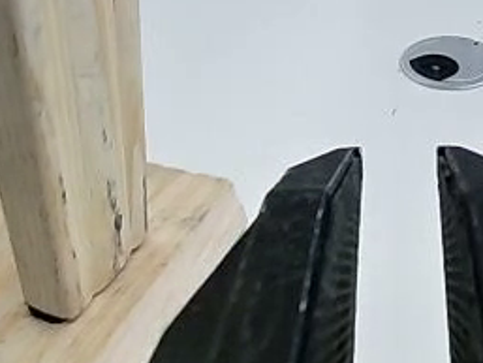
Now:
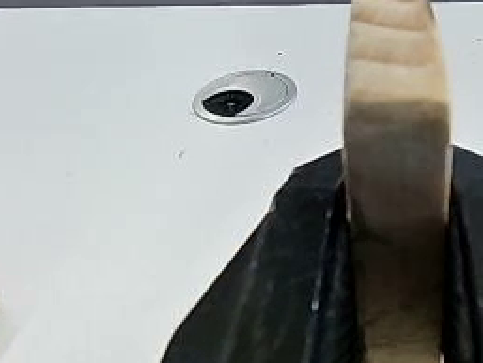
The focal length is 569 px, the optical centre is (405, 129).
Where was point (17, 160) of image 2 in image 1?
[251, 94]
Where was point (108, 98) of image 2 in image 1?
[325, 47]
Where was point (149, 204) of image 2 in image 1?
[371, 157]
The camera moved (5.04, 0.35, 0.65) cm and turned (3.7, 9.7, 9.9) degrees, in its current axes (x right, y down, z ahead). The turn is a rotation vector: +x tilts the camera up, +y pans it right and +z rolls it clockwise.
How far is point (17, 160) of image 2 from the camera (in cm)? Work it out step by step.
Match in image 1: (251, 94)
Lens distortion: small
With the camera's turn undone = (251, 94) rotated by (-3.7, -9.7, -9.9) degrees = (141, 167)
Parallax in x = 141 - 17 = 124 px
Pixels from centre = 141 - 405 = -264 px
Depth = (focal length × move right - pixels from centre × move ahead) / parallax = (569 × 5.04 - (-264) × 0.65) / 124 = (2867.76 - (-171.6)) / 124 = 3039.36 / 124 = 24.5 cm
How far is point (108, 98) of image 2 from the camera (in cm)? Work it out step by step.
Match in image 1: (325, 47)
Lens distortion: small
With the camera's turn undone = (325, 47) rotated by (-3.7, -9.7, -9.9) degrees = (214, 105)
Parallax in x = 214 - 108 = 106 px
Pixels from centre = 214 - 405 = -191 px
Depth = (focal length × move right - pixels from centre × move ahead) / parallax = (569 × 5.04 - (-191) × 0.65) / 106 = (2867.76 - (-124.15)) / 106 = 2991.91 / 106 = 28.2 cm
